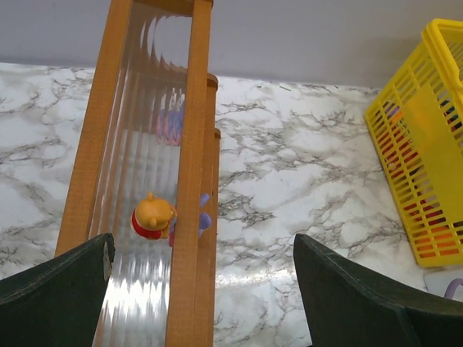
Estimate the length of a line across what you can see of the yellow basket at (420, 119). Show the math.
True span ≈ 42.8 cm
Edge pixels: (420, 43), (420, 265)
Span in the image = 265 - 43 = 222 px
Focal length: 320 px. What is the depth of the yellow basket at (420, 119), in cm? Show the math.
Distance from the camera = focal length × true span / span in the image = 320 × 42.8 / 222 = 61.7 cm
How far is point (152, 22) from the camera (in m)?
0.340
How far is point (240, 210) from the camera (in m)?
0.606
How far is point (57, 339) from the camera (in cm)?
9.8
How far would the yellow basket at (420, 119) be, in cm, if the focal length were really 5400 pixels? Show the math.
Distance from the camera = focal length × true span / span in the image = 5400 × 42.8 / 222 = 1041.1 cm
